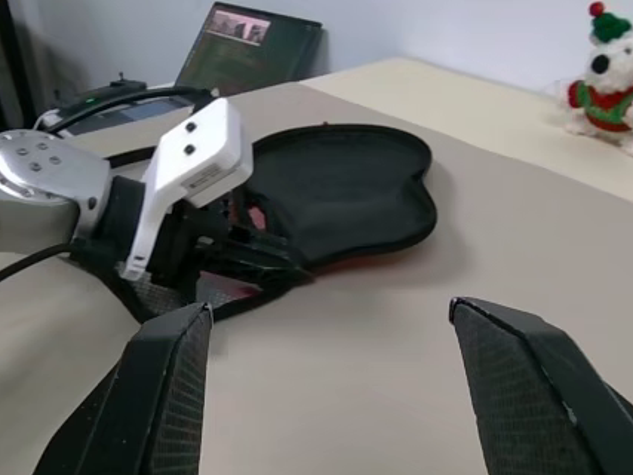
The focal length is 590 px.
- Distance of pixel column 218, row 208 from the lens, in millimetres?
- That's 337 mm.
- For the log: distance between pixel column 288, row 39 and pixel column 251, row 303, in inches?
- roughly 30.6 in
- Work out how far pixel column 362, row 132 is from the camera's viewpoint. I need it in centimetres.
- It's about 60.2 cm away.
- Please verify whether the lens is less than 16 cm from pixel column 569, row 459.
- Yes
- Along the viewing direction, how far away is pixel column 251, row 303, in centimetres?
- That's 36.5 cm.
